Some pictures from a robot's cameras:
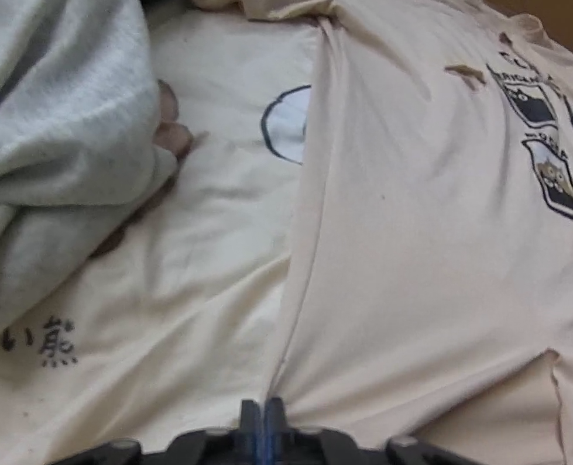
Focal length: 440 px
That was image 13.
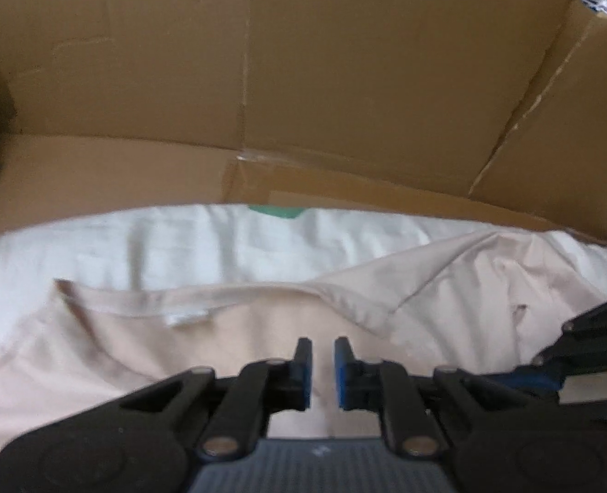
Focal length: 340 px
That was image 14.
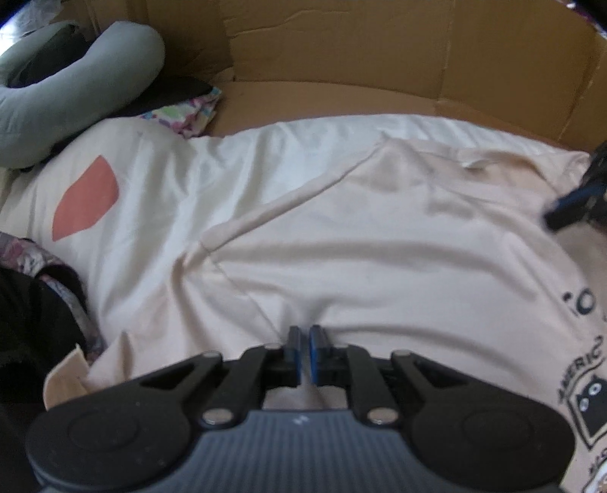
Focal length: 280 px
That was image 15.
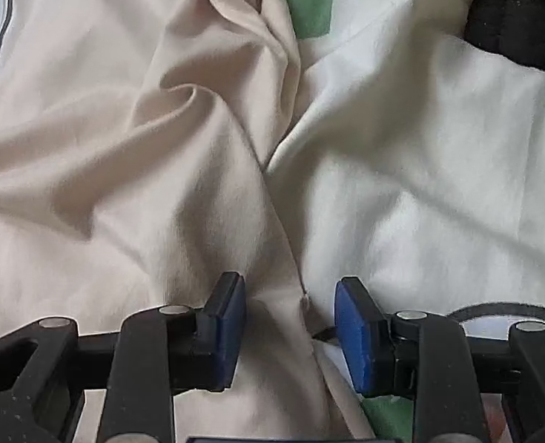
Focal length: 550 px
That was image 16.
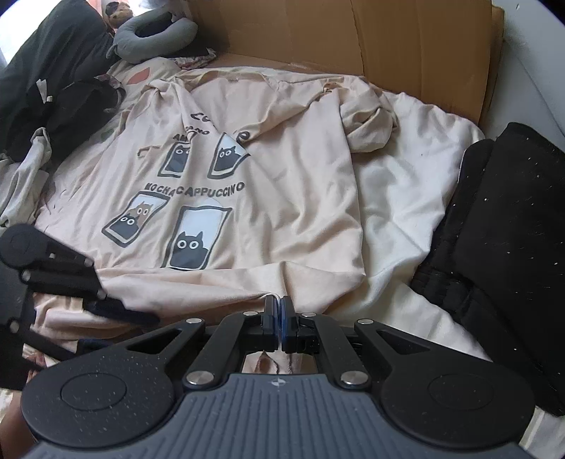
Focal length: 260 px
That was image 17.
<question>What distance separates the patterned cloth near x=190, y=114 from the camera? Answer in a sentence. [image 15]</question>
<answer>I'd estimate 10.5 inches.</answer>
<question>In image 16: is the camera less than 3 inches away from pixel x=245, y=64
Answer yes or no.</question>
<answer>no</answer>
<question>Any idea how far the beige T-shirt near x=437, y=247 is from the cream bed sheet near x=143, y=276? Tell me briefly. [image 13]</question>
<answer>~6.1 inches</answer>
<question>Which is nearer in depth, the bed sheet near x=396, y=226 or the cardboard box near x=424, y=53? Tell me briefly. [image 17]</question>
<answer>Looks like the bed sheet.</answer>
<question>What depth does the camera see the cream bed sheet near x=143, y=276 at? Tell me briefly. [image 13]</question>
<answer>Close to 7.7 inches.</answer>
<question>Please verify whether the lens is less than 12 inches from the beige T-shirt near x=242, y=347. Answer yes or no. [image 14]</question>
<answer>yes</answer>
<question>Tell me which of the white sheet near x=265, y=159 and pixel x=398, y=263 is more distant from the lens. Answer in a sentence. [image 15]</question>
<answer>It would be the white sheet near x=265, y=159.</answer>
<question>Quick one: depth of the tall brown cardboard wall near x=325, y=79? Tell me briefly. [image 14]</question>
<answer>Looks like 9.4 inches.</answer>
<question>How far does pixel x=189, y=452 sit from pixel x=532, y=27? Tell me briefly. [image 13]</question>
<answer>About 26.4 inches, straight-line.</answer>
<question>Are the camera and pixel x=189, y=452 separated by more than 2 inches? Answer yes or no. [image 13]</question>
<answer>yes</answer>
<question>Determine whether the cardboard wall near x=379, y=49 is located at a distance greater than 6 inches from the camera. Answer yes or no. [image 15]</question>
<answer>yes</answer>
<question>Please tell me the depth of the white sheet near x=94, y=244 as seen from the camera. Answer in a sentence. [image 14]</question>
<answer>It's roughly 7.4 inches from the lens.</answer>
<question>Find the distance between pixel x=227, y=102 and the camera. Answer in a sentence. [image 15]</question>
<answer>Its depth is about 13.2 inches.</answer>
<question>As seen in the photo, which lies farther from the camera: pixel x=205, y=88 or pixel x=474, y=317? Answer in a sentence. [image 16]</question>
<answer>I'd go with pixel x=205, y=88.</answer>
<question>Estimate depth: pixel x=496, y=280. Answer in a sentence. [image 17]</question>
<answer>I'd say 6.0 inches.</answer>
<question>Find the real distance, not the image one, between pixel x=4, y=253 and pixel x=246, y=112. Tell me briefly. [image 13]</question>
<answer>About 6.8 inches apart.</answer>
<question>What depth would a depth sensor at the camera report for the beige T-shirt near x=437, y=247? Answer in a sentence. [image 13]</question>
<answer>It's about 9.0 inches away.</answer>
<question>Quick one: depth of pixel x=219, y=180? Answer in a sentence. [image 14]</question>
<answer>It's roughly 10.4 inches from the lens.</answer>
